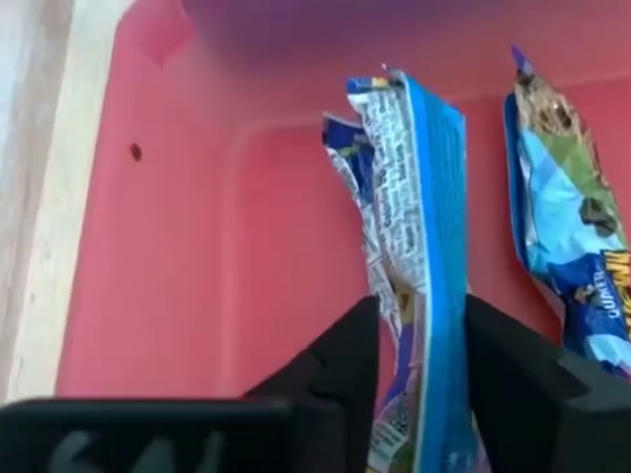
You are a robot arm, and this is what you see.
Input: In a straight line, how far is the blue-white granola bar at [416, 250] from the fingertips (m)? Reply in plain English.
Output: The blue-white granola bar at [416, 250] lies roughly 0.021 m from the fingertips.
